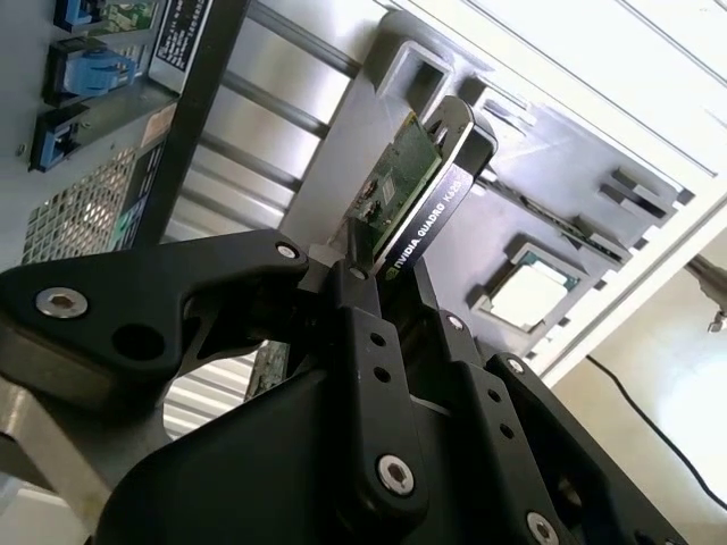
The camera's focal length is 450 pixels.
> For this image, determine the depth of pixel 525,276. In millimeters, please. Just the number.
302
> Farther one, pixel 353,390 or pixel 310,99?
pixel 310,99
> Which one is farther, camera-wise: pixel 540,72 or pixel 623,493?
pixel 540,72
